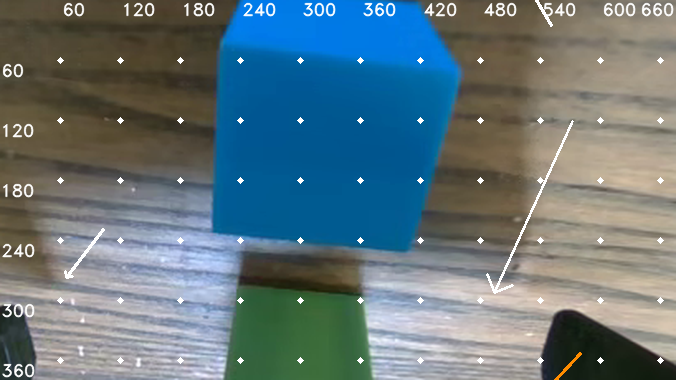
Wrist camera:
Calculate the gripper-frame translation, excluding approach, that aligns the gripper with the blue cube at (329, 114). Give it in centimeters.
Needs 0.5 centimeters right and 4.9 centimeters up to point at the blue cube at (329, 114).
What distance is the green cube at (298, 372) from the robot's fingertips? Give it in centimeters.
Approximately 0.8 centimeters.
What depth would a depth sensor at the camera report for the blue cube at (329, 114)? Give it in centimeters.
Roughly 6.4 centimeters.
